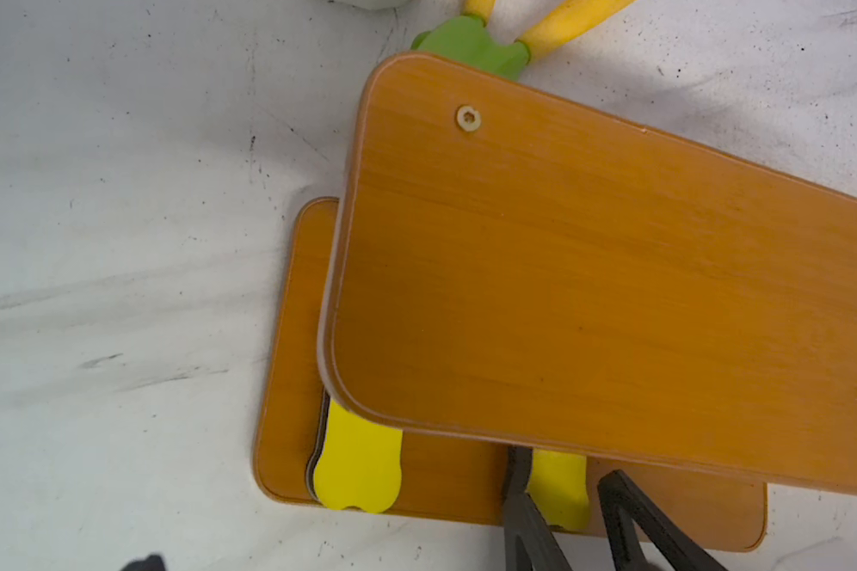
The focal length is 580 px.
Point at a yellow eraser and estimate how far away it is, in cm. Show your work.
Position in the image: (353, 476)
Edge pixels: (320, 451), (400, 471)
Size in pixels = sqrt((400 - 320)^2 + (471 - 451)^2) = 82 px
Actual size: about 3.7 cm
Distance = focal length * actual size / size in pixels = 580 * 3.7 / 82 = 26.2 cm
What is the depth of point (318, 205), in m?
0.287
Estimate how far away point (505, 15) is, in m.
0.355
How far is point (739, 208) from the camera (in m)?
0.191
